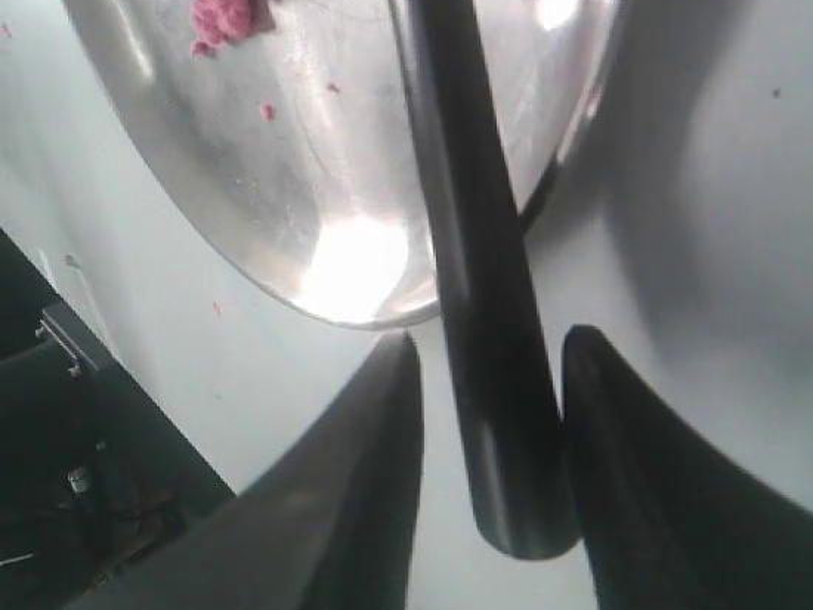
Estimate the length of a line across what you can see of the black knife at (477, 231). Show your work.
Real size ≈ 1.3 cm
Edge pixels: (434, 239), (518, 224)
Size in the image = sqrt((518 - 434)^2 + (239 - 224)^2) = 85 px
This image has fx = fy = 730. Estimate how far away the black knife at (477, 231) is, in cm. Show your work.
Depth = focal length * real size / size in the image = 730 * 1.3 / 85 = 11.2 cm
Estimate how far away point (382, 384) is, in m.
0.099
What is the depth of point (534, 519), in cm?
10.6
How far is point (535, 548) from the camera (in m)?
0.106
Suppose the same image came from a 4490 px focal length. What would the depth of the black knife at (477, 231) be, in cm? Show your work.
Depth = focal length * real size / size in the image = 4490 * 1.3 / 85 = 68.7 cm
